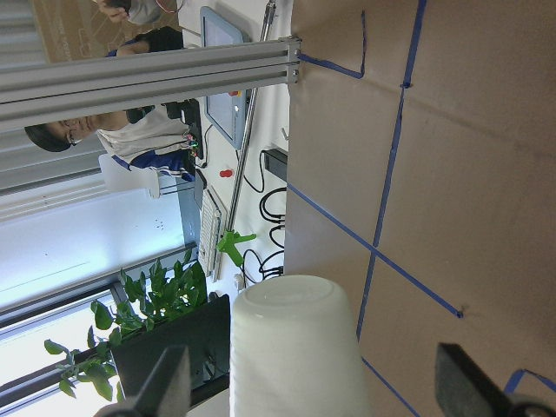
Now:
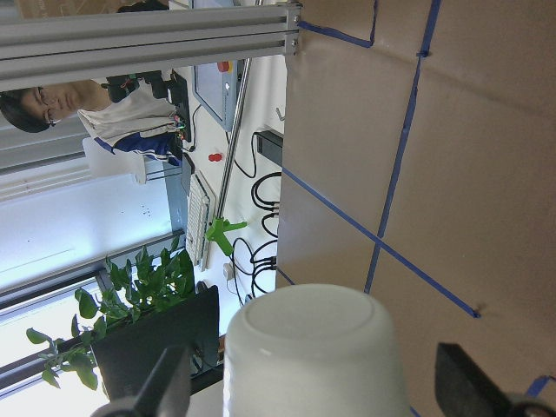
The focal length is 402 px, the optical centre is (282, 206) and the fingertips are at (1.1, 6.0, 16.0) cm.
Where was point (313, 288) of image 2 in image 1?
[297, 277]
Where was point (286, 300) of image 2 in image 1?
[276, 285]
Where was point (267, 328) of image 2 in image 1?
[261, 301]
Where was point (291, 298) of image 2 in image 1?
[280, 284]
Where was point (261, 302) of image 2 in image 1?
[258, 287]
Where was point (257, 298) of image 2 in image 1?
[256, 285]
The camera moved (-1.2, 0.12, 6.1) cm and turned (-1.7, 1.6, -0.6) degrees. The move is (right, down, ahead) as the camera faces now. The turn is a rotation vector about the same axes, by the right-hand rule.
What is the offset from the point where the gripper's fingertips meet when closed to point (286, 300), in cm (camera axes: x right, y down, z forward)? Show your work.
Match in image 1: (276, 285)
Lens distortion: small
Without the rotation = (276, 285) rotated by (1.7, -1.6, 0.6) degrees = (264, 273)
Shift in y = 273 - 300 = -27 px
Pixels from centre = 273 - 206 = 67 px
Depth = (focal length × move down - pixels from centre × move ahead) / shift = (402 × 0.12 - 67 × 6.1) / (-27) = (48.24 - 408.7) / (-27) = -360.46 / (-27) = 13.4 cm
Right of the camera = (x - centre x) × depth / focal length = (286 - 282) × 13.4 / 402 = 0.1 cm
Down from the camera = (y - centre y) × depth / focal length = (300 - 206) × 13.4 / 402 = 3.1 cm
From the fingertips = (right, down, depth) - fingertips = (0.1, 3.1, 13.4) - (1.1, 6.0, 16.0) = (-1.0, -2.9, -2.6) cm
Between the fingers? no
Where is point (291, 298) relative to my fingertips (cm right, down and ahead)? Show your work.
Match in image 1: (280, 284)
Lens distortion: small
Without the rotation = (280, 284) rotated by (1.7, -1.6, 0.6) degrees = (268, 272)
Shift in y = 272 - 298 = -26 px
Pixels from centre = 272 - 206 = 66 px
Depth = (focal length × move down - pixels from centre × move ahead) / shift = (402 × 0.12 - 66 × 6.1) / (-26) = (48.24 - 402.6) / (-26) = -354.36 / (-26) = 13.6 cm
Right of the camera = (x - centre x) × depth / focal length = (291 - 282) × 13.6 / 402 = 0.3 cm
Down from the camera = (y - centre y) × depth / focal length = (298 - 206) × 13.6 / 402 = 3.1 cm
From the fingertips = (right, down, depth) - fingertips = (0.3, 3.1, 13.6) - (1.1, 6.0, 16.0) = (-0.8, -2.9, -2.4) cm
Between the fingers? no
